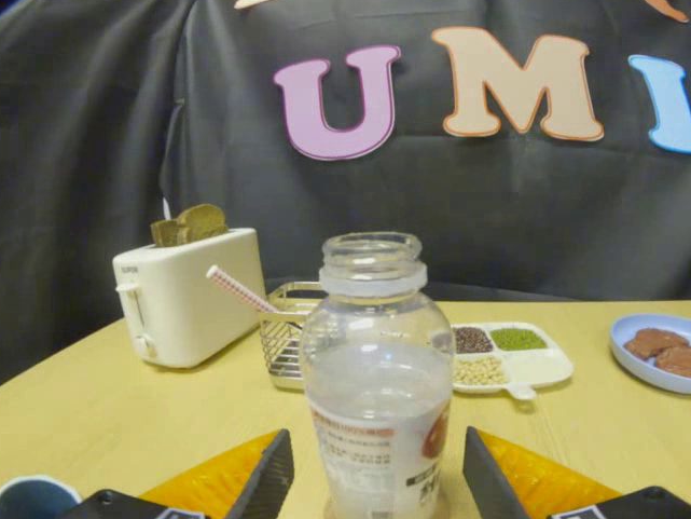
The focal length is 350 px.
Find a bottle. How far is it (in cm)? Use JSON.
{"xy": [377, 331], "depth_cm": 11.5}
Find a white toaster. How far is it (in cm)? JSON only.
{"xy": [187, 317], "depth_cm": 36.1}
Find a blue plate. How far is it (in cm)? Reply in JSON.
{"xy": [685, 387], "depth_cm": 24.0}
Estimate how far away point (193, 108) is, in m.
0.738
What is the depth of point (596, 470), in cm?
19.0
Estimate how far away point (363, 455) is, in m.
0.121
